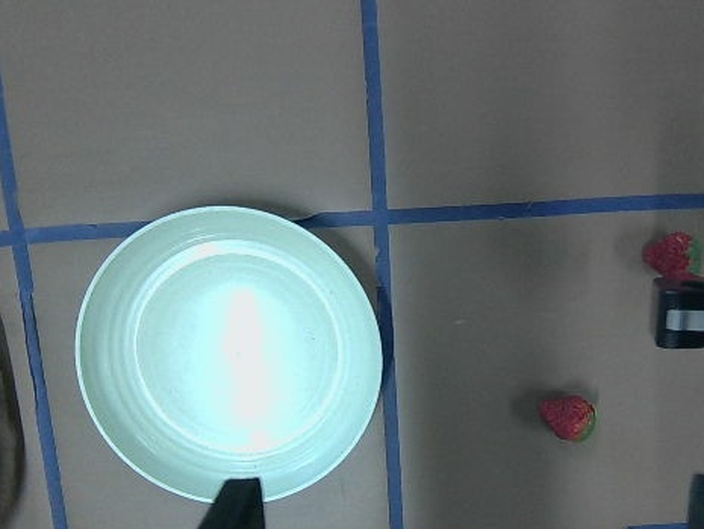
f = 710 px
Which way is the plate at pixel column 227, row 343 from the gripper, left or right?

left

The strawberry at pixel column 571, row 414 sideways from the fingers: how far? (Unit: millimetres)

right by 80 millimetres

Along the gripper's pointing direction, how far is the fingertip plane from the plate at pixel column 227, row 343? (Unit: millimetres)

312 millimetres

If the end effector travels 700 millimetres straight along where it's pointed, does it stop short of the strawberry at pixel column 571, row 414? Return a boolean.

false

